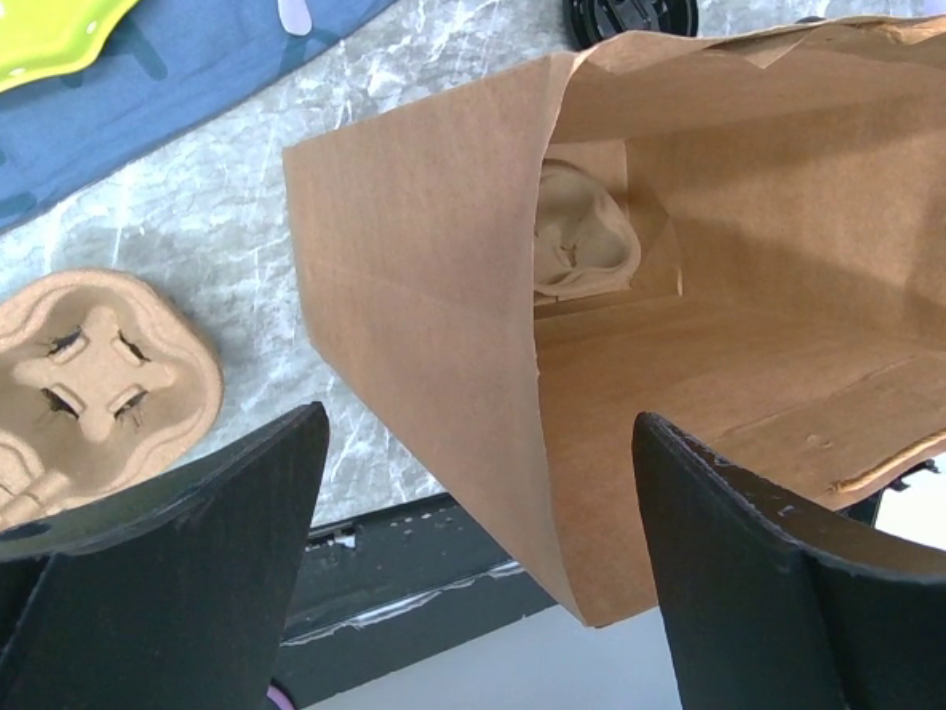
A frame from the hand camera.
If this photo were rotated 90 degrees clockwise, would the glossy lime plate at pixel column 59, row 8 end up nearer the bottom or top?
(A) bottom
(B) top
B
If you read the photo like a line of English text, does the glossy lime plate at pixel column 59, row 8 come after or before the middle?
(A) after
(B) before
B
